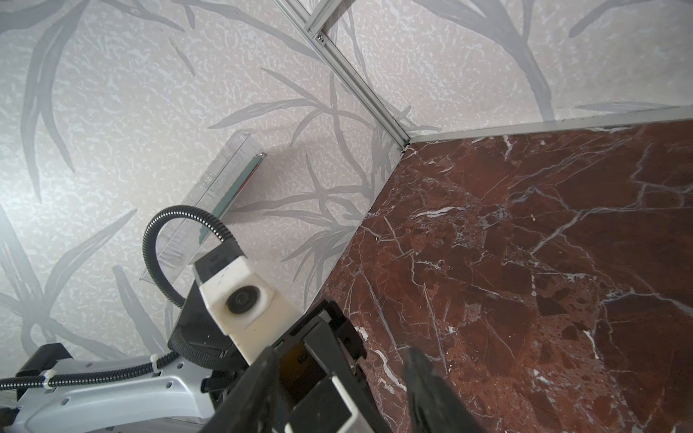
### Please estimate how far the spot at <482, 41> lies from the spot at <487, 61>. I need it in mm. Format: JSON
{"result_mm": 36}

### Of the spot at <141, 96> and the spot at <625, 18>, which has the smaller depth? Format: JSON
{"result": "spot at <625, 18>"}

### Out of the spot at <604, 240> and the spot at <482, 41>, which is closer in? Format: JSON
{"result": "spot at <604, 240>"}

